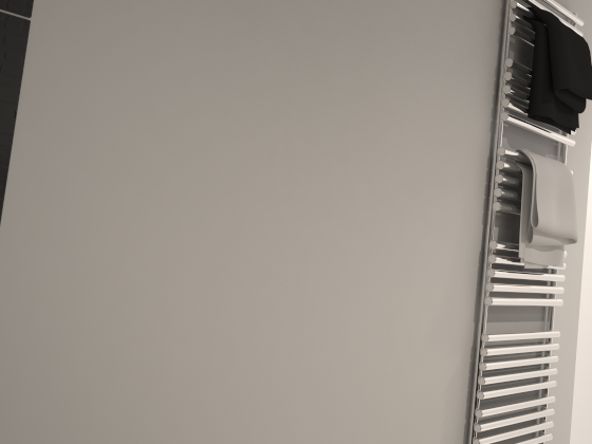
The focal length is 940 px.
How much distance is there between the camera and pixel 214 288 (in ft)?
5.18

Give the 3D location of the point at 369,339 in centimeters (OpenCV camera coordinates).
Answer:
(15, 24, 197)

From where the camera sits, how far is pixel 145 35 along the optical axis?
4.61 feet

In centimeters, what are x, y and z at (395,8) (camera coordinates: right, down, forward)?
(21, -45, 196)

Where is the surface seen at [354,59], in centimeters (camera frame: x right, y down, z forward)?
(12, -32, 185)

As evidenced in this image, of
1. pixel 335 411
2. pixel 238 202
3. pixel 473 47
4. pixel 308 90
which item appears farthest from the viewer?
pixel 473 47

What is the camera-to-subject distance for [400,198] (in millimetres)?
2028

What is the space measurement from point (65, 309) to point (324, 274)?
615 mm

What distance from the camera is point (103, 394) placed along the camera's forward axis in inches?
55.4

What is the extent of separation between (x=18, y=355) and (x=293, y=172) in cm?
63

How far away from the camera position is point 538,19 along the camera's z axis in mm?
2448

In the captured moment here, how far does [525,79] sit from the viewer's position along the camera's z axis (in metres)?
2.51

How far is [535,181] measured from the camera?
2.40m

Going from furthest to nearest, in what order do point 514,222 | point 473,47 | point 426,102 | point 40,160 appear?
point 514,222 > point 473,47 > point 426,102 > point 40,160

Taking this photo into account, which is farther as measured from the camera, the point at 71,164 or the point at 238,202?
the point at 238,202

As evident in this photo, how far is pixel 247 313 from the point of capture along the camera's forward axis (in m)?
1.65

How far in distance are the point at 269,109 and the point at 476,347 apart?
1.01m

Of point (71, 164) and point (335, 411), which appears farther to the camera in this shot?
point (335, 411)

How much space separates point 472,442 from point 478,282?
0.39 metres

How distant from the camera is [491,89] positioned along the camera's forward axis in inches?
92.3

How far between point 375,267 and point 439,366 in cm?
39

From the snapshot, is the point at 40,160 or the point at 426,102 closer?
the point at 40,160

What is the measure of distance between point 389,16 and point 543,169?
0.73 meters
